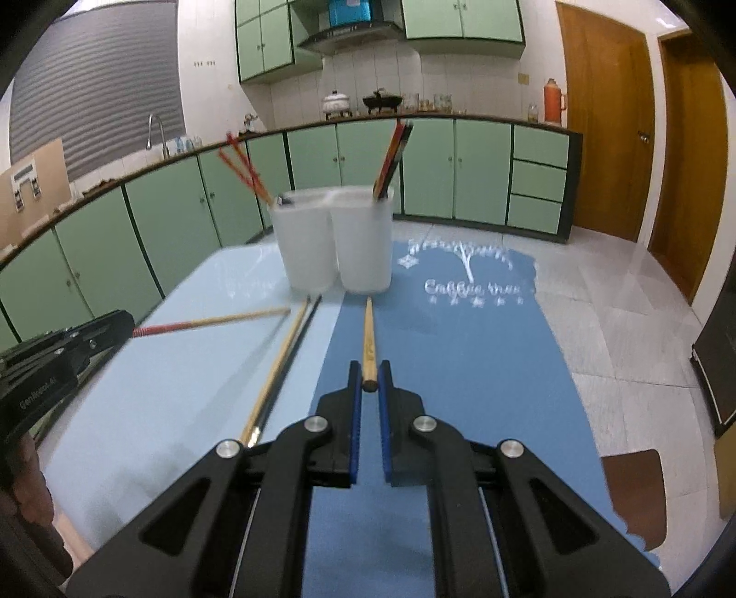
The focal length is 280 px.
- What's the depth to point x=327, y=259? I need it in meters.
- 0.351 m
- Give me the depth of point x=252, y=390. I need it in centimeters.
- 24.4 cm
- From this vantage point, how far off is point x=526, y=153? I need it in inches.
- 53.0 in
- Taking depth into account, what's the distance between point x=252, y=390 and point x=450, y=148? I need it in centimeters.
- 177.3 cm
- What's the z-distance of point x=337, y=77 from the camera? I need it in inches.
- 74.9 in
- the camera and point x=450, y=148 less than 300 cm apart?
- yes
